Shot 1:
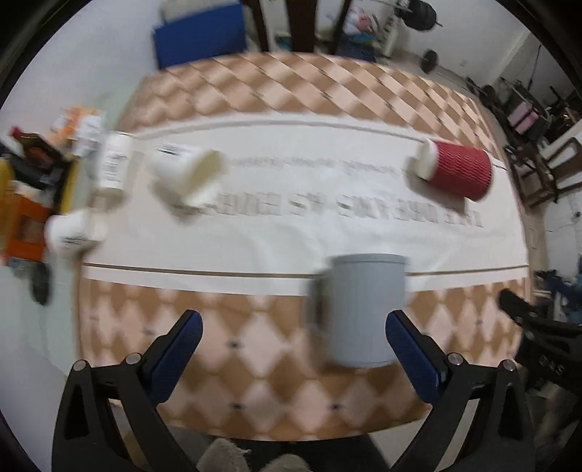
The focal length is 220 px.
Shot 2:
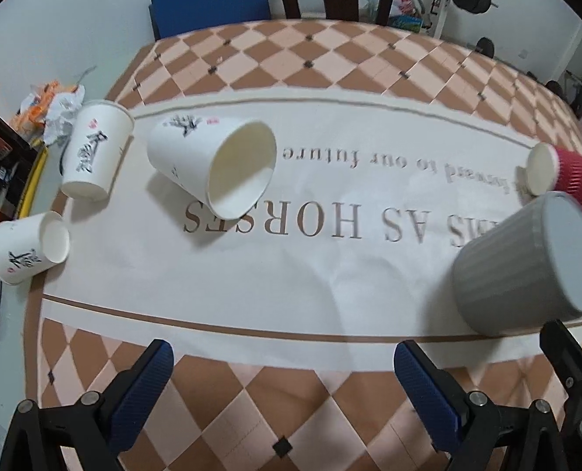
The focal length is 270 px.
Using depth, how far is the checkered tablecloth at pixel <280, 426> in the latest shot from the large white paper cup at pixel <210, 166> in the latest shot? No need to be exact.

0.19 metres

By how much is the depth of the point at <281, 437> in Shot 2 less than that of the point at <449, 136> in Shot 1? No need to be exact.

0.18 metres

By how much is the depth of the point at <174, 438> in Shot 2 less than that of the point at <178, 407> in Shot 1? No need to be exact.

0.07 metres

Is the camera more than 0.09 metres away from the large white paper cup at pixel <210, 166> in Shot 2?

yes

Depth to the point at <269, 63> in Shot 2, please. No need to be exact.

0.31 metres

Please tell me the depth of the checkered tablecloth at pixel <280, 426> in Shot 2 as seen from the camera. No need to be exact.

0.16 metres

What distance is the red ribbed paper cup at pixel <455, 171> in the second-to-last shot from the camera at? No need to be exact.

0.25 metres

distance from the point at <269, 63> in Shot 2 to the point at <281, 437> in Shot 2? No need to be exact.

0.42 metres

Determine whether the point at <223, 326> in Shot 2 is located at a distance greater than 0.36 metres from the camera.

no

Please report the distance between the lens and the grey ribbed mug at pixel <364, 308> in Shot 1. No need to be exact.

0.20 metres

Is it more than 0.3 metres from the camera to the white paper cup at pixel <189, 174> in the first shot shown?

no

